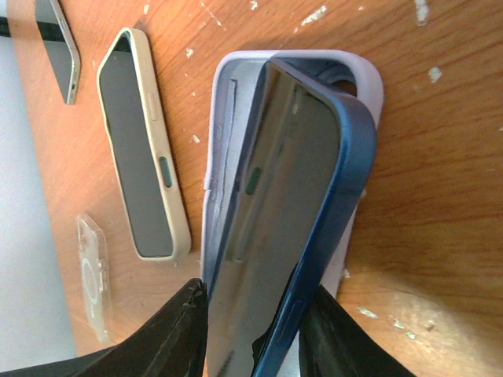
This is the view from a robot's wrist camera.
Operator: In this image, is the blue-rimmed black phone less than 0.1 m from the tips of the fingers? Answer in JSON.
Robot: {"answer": true}
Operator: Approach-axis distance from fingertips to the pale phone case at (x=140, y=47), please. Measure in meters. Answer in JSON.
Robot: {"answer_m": 0.136}
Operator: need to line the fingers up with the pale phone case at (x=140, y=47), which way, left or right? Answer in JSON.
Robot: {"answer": "left"}
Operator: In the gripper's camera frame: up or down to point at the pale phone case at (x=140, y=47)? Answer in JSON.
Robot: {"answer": "up"}
